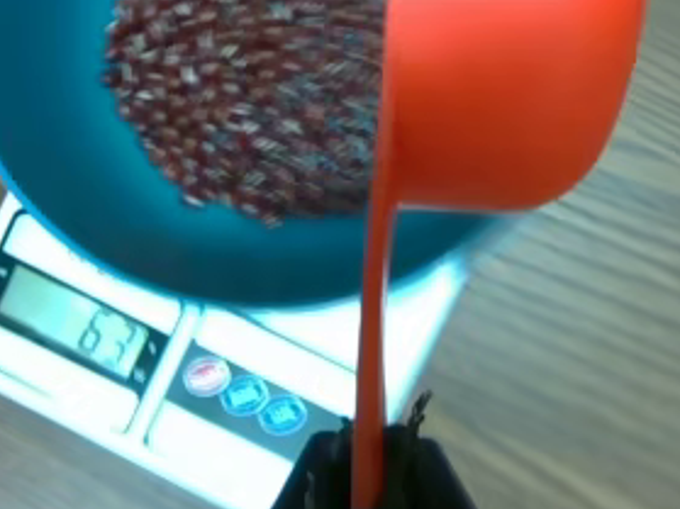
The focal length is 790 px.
- camera depth of pixel column 615, row 471: 0.285 metres
- pixel column 666, row 225 depth estimate: 0.286 metres
- pixel column 654, row 354 depth value: 0.285 metres
- pixel column 661, row 259 depth value: 0.285 metres
